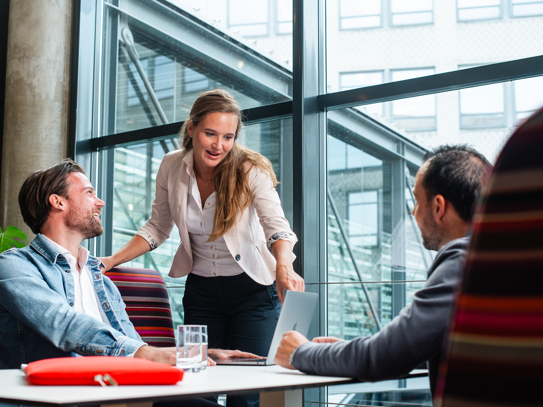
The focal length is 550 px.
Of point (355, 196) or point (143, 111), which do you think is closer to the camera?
point (355, 196)

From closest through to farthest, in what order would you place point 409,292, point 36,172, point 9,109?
point 36,172, point 409,292, point 9,109

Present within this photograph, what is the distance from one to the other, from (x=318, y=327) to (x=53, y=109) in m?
2.43

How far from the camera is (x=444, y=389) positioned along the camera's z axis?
46cm

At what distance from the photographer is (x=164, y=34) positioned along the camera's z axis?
151 inches

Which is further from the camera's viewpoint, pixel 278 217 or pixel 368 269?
pixel 368 269

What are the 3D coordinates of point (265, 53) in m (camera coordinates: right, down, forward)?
(-0.04, -0.93, 3.39)

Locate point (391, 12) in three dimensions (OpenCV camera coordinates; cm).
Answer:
(66, -105, 303)

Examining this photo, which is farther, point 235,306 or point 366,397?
point 366,397

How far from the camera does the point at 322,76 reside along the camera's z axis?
3177mm

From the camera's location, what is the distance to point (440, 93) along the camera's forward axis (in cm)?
282

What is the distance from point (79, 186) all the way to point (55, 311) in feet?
2.08

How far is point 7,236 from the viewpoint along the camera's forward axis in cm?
325

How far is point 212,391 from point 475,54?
2.44 metres

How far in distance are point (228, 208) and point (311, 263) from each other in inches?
37.6

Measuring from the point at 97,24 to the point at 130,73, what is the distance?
0.52 meters

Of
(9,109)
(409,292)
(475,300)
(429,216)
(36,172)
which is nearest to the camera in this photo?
(475,300)

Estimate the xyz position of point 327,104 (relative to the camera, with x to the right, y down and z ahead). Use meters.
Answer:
(0.31, -0.56, 3.09)

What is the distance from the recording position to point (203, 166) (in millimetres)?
2278

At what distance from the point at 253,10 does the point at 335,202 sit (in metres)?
1.36

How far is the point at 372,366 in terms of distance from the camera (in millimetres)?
1018

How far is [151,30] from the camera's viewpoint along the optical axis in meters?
3.92

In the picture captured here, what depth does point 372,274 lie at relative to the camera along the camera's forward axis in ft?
9.57
